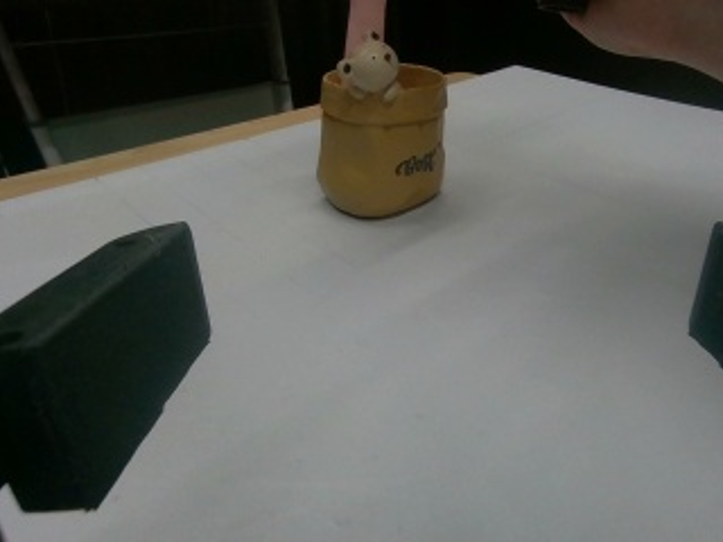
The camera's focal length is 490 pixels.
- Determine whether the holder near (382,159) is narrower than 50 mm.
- No
